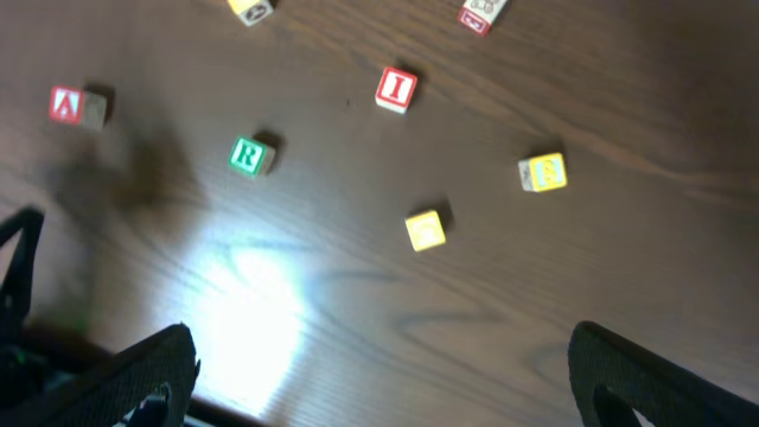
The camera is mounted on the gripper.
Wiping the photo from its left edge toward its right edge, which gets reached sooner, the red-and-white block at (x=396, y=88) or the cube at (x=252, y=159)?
the cube
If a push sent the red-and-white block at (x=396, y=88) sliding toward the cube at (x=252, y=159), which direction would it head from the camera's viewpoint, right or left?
left
